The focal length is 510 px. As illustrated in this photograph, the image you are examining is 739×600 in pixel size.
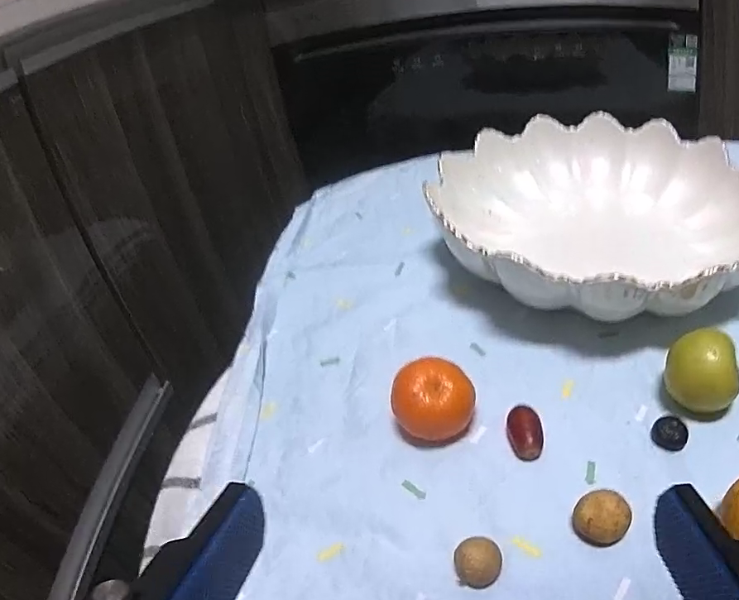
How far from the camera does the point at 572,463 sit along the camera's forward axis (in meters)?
0.24

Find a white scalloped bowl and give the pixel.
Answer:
(678, 280)

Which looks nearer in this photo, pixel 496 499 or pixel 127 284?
pixel 496 499

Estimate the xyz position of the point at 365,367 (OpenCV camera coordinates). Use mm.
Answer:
(-3, 45, 340)

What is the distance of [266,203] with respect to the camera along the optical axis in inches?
28.96

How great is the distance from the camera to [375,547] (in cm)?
23.3

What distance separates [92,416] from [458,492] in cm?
31.8

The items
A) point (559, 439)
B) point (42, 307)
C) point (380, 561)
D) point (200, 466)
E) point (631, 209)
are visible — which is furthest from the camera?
point (631, 209)

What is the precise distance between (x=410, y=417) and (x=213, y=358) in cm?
37.4

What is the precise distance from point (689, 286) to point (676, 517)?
21.1 cm

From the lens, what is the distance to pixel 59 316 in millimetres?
359

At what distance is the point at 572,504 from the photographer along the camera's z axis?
22.4 centimetres

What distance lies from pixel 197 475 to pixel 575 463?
229 mm

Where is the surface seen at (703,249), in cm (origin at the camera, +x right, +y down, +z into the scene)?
(26.6, -4.7, 34.5)

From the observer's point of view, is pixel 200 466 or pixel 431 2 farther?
pixel 431 2

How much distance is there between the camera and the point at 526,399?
288 millimetres

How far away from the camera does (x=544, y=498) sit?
0.23 meters

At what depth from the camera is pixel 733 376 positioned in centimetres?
22.0
